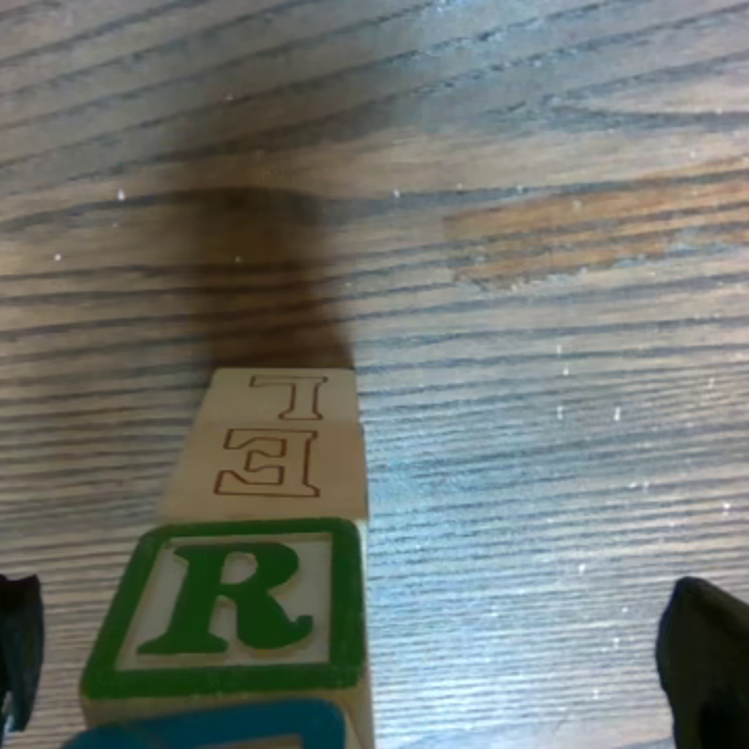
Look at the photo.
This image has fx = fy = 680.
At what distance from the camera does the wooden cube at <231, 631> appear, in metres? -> 0.075 meters.
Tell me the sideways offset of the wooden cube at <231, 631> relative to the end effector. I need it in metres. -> 0.009 meters to the left.
